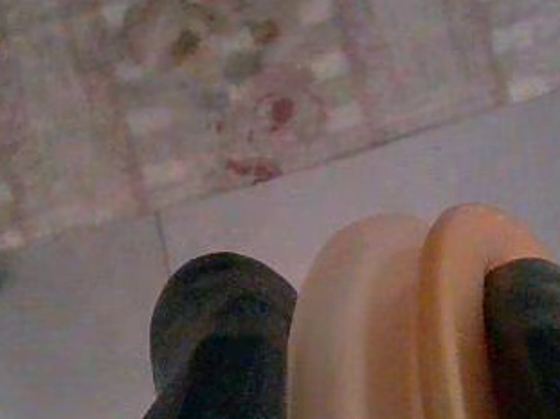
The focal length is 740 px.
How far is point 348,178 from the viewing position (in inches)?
25.57

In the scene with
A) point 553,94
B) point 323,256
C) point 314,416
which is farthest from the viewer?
point 553,94

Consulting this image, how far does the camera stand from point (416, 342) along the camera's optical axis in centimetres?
7.2

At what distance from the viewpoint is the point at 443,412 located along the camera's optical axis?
65mm

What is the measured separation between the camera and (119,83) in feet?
2.256

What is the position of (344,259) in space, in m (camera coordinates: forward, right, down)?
(0.087, 0.008, 0.006)

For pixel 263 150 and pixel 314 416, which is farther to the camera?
pixel 263 150

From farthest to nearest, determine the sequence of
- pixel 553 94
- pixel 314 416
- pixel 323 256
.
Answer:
1. pixel 553 94
2. pixel 323 256
3. pixel 314 416

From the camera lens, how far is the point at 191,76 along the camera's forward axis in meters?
0.678

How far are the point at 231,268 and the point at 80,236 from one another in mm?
607

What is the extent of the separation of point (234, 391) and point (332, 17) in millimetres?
626

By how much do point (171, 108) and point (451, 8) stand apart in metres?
0.265

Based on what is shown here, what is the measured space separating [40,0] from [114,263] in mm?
253

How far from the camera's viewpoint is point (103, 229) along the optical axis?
2.238 feet

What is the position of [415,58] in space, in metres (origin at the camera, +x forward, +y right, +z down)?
(0.645, 0.120, -0.133)

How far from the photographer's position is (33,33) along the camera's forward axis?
0.702 meters

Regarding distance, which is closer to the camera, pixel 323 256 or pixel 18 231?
pixel 323 256

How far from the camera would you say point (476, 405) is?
0.066 meters

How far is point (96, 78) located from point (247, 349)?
25.85 inches

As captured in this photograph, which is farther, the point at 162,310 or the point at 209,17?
the point at 209,17

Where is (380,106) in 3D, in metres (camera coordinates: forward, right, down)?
(0.648, 0.090, -0.091)

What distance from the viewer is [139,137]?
68.3 cm

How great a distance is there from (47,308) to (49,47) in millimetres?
241
